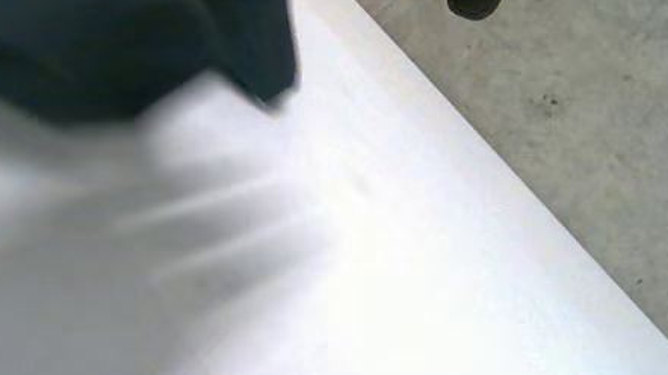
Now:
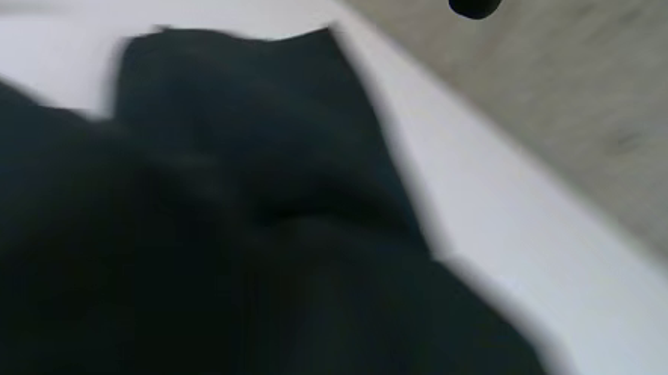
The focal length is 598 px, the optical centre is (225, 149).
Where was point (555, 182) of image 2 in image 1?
[480, 139]
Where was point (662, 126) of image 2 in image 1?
[586, 93]
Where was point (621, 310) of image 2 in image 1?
[527, 247]
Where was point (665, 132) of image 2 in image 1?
[588, 99]
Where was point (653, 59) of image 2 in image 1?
[587, 28]
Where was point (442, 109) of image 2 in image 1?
[384, 51]
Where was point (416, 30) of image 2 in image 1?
out of view
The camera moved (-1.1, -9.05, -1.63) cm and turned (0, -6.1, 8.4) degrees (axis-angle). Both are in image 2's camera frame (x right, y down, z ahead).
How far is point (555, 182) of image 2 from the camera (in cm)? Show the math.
Same point in image 1: (480, 139)
Lens distortion: small
Corrected for the turn = (480, 139) rotated by (0, 6.1, -8.4) degrees = (554, 95)
Parallax in y = 95 − 182 = -87 px
Pixels from centre = 95 − 149 = -54 px
Depth = (focal length × move down − pixels from centre × move ahead) / parallax = (598 × (-9.05) − (-54) × (-1.63)) / (-87) = (-5411.9 − 88.02) / (-87) = -5499.92 / (-87) = 63.2 cm
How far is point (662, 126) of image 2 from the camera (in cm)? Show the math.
Same point in image 1: (586, 93)
Lens distortion: small
Corrected for the turn = (586, 93) rotated by (0, 6.1, -8.4) degrees = (666, 28)
Parallax in y = 28 − 126 = -98 px
Pixels from centre = 28 − 149 = -121 px
Depth = (focal length × move down − pixels from centre × move ahead) / parallax = (598 × (-9.05) − (-121) × (-1.63)) / (-98) = (-5411.9 − 197.23) / (-98) = -5609.13 / (-98) = 57.2 cm
